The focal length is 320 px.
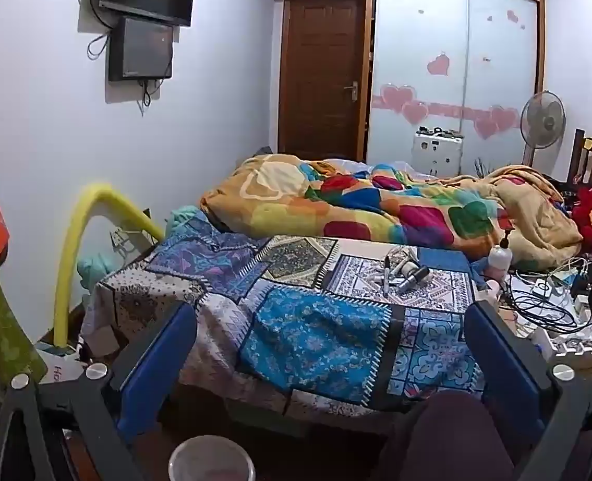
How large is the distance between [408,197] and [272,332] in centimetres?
64.4

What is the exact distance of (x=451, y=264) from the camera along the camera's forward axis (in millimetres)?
755

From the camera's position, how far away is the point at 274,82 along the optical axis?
9.955ft

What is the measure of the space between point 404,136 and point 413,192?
1.568m

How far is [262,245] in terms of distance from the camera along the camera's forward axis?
0.845 meters

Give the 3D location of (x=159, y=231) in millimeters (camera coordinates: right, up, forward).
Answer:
(-726, 34, 1591)

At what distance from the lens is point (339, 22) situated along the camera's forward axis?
102.04 inches

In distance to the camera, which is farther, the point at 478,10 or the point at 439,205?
the point at 478,10

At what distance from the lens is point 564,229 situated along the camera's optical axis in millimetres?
869

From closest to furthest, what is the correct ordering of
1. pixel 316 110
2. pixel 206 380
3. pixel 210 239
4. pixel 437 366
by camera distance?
pixel 437 366, pixel 206 380, pixel 210 239, pixel 316 110

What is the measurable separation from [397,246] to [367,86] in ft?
6.316

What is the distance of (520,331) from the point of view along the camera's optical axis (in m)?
0.604

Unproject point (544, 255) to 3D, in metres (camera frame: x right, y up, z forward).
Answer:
(0.813, -0.069, 0.827)

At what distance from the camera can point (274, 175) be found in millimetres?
1145

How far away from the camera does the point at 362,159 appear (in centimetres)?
255.7

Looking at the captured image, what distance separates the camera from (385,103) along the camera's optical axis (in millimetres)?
2317

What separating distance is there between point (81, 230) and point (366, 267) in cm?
110.6

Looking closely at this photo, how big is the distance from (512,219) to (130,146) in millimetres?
1677

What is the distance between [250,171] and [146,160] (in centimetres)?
72.5

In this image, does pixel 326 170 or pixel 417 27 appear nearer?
pixel 326 170

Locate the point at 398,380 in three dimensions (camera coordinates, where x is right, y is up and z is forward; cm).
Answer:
(18.3, -26.3, 53.4)

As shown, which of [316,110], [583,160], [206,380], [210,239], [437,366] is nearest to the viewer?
[437,366]

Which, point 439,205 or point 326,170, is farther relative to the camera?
point 326,170
